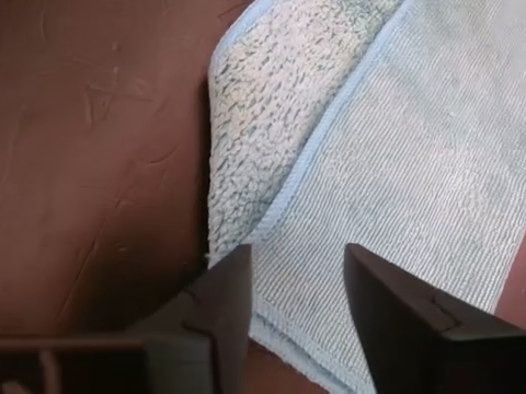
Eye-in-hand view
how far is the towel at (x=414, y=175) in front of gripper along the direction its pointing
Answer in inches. 2.4 inches
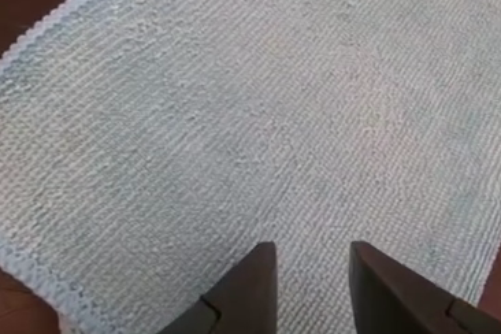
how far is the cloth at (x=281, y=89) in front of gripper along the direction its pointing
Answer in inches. 1.7 inches
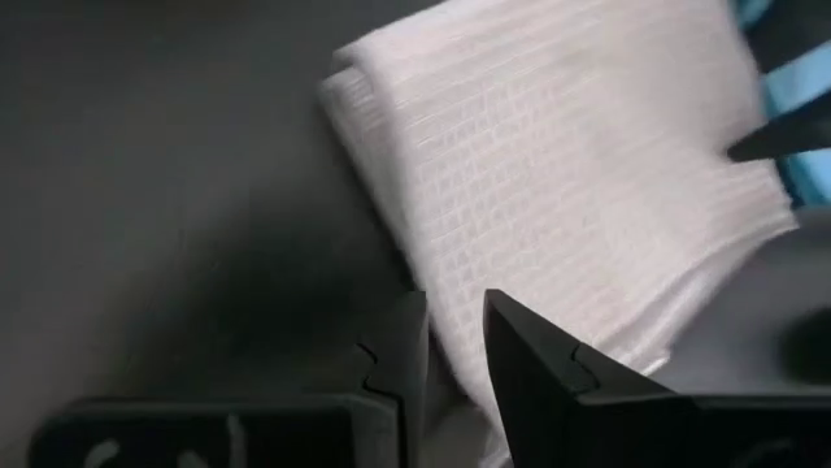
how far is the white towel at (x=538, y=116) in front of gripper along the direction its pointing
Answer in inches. 3.4 inches
